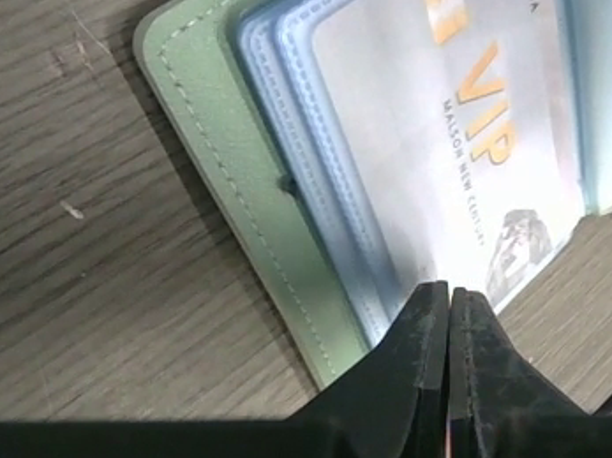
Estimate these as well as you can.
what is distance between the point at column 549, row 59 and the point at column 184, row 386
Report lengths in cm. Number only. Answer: 9.4
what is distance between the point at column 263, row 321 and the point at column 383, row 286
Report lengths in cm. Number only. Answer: 2.3
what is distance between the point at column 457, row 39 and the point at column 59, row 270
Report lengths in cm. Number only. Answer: 7.4
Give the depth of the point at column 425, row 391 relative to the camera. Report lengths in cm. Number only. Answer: 9.0
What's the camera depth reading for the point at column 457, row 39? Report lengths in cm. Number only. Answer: 13.2
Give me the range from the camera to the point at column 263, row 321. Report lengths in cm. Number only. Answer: 14.7
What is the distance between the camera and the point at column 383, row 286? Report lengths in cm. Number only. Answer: 14.8
